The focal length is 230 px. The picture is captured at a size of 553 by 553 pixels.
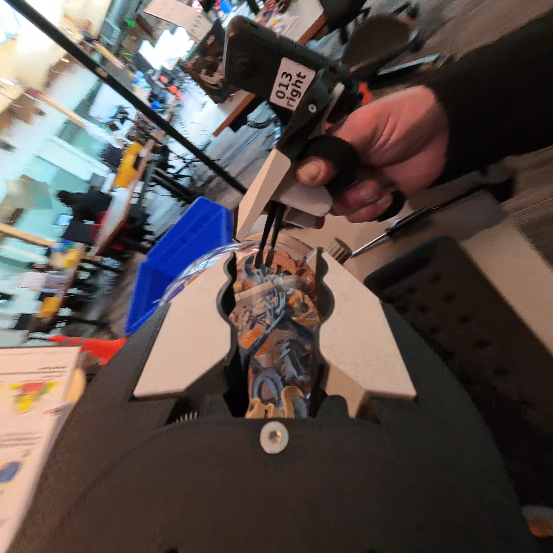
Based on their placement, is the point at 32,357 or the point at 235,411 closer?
the point at 235,411

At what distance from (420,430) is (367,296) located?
4.9cm

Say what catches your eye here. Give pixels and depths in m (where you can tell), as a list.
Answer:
- black dotted mat (448, 314): 0.204 m
- blue bin (185, 263)
- screwdriver (398, 230): 0.282 m

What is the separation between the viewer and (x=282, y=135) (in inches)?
6.00

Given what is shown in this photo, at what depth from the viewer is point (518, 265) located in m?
0.205

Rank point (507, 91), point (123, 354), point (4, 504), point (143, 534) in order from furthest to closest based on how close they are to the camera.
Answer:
point (4, 504) → point (507, 91) → point (123, 354) → point (143, 534)

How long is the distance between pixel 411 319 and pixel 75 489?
9.72 inches

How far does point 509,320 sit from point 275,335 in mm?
181

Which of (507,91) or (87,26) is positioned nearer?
(507,91)

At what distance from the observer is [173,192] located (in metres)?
2.944

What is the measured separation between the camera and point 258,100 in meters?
1.247

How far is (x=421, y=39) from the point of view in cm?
145.7

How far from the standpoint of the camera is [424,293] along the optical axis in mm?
224

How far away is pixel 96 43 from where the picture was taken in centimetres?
474.9

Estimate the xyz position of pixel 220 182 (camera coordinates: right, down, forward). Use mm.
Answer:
(-667, -1122, 2761)

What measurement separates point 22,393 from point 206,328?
52.4 centimetres

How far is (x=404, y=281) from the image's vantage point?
0.242m

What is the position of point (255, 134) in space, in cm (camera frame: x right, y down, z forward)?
(-24.2, -159.9, 261.5)
